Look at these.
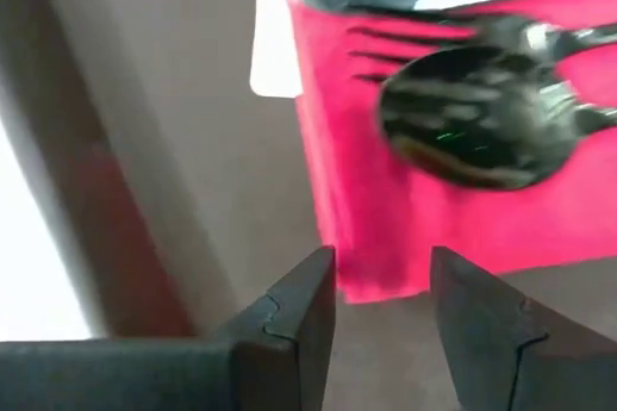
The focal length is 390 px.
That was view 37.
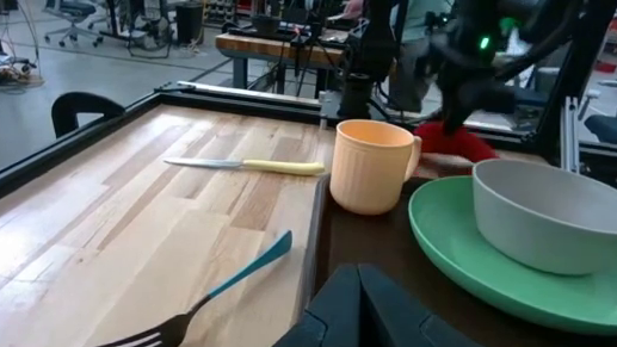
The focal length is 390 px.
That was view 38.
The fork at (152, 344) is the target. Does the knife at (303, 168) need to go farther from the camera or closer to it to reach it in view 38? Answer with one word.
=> closer
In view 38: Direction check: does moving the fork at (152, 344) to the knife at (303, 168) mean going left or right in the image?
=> right
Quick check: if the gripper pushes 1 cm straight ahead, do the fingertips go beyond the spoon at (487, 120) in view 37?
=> nope
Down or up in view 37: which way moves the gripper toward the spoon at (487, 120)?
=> up
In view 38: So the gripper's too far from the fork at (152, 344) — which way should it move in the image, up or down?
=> down
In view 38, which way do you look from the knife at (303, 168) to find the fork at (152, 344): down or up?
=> down
